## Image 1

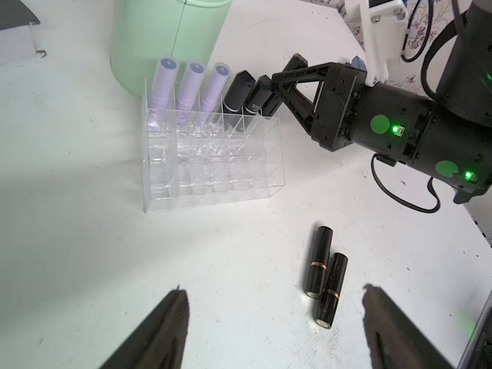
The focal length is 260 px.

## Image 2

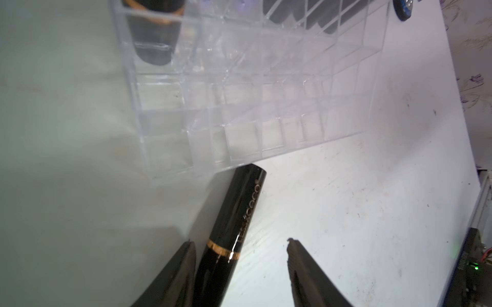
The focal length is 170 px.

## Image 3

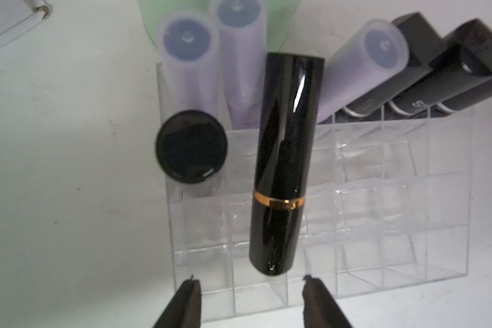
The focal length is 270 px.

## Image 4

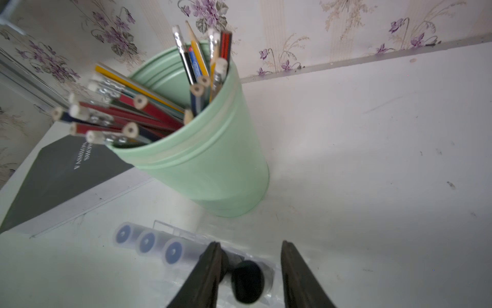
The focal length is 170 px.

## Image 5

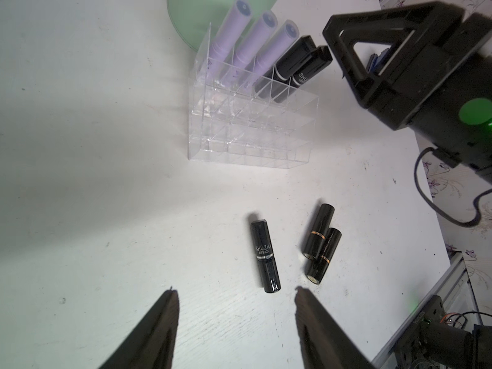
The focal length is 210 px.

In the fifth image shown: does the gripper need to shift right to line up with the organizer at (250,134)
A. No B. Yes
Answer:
B
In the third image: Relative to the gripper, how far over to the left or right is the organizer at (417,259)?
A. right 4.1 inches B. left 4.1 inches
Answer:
A
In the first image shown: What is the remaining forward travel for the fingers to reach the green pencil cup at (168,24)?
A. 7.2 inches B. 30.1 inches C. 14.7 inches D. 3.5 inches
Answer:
A
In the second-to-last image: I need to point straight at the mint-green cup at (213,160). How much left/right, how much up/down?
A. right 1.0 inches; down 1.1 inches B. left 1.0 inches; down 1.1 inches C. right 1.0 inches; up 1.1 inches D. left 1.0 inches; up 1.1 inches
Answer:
D
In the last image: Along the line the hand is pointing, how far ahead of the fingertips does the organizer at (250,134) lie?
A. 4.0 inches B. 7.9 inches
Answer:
B
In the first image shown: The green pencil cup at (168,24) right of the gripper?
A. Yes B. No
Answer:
B
